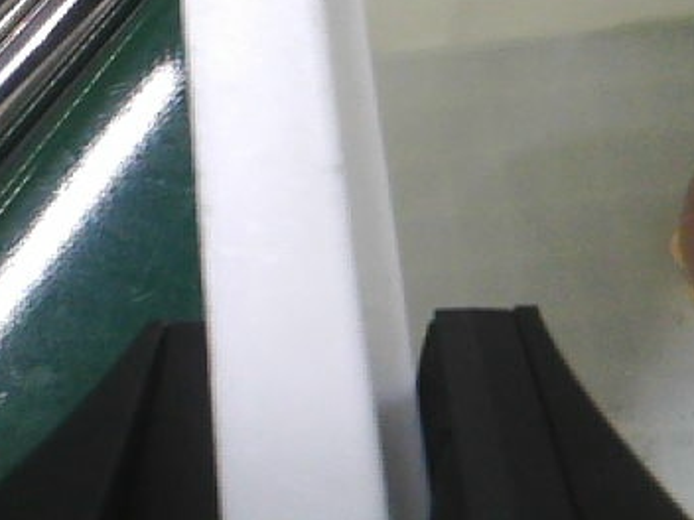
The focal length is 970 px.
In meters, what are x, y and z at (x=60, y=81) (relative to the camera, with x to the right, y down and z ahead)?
(-0.136, -0.084, 0.457)

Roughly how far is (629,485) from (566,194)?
250 mm

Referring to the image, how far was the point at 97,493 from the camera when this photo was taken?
80 mm

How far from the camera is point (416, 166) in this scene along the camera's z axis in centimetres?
33.0

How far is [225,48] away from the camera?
10.6 centimetres

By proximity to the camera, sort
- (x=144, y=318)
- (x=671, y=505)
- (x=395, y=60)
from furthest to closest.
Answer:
(x=144, y=318) → (x=395, y=60) → (x=671, y=505)

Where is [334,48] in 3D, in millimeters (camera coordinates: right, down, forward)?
(-1, -23, 106)

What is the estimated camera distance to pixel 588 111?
334 millimetres

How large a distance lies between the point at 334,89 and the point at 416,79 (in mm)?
232

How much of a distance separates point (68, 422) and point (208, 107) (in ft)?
0.114

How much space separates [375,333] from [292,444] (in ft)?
0.048

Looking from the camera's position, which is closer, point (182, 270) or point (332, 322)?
point (332, 322)

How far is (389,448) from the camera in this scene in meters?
0.093

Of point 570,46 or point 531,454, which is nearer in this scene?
point 531,454

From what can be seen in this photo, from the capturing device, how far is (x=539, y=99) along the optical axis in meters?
0.334

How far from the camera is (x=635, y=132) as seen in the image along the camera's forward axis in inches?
13.08

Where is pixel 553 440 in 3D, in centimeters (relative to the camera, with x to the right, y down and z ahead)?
(1.8, 1.6, 9.0)

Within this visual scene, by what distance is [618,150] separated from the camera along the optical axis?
0.330 meters

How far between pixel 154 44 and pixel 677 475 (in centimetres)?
29.7

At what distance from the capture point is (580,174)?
0.328 metres

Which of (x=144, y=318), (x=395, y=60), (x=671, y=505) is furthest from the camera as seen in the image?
(x=144, y=318)

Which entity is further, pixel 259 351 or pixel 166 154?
pixel 166 154
